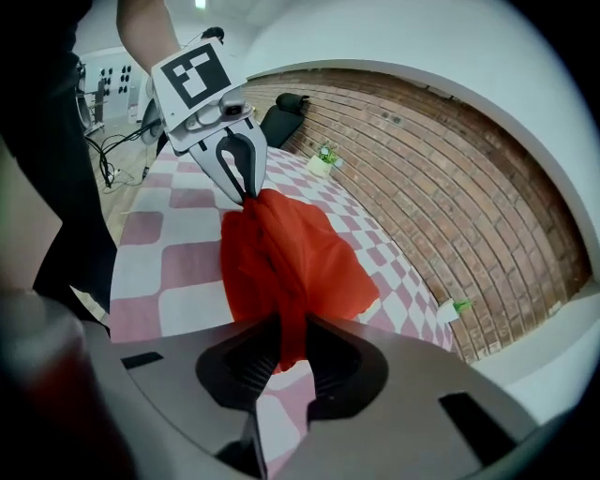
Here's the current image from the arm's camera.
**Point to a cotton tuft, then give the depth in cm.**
Cotton tuft not visible

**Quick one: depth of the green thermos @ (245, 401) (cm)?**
Green thermos not visible

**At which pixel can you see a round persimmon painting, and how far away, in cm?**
No round persimmon painting visible

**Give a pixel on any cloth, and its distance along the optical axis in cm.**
(281, 252), 13.3 cm

